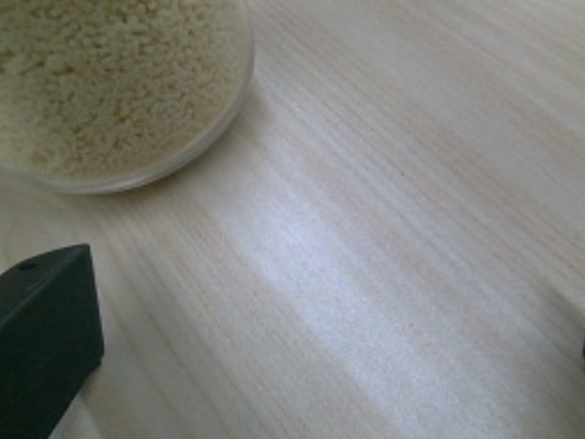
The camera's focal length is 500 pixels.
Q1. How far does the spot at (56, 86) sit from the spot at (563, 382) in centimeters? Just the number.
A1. 15

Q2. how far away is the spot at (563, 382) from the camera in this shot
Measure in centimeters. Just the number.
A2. 13

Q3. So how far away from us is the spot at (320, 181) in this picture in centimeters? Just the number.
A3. 16

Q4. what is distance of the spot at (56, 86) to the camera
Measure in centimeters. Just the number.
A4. 12

